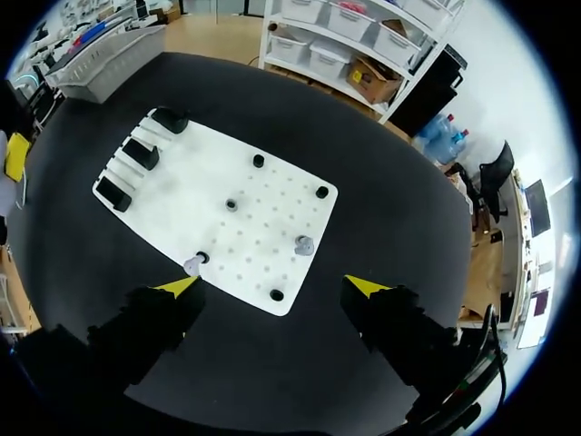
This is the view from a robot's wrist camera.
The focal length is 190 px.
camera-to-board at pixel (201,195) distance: 0.20 meters.
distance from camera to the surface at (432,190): 0.27 meters.
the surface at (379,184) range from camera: 0.24 meters.
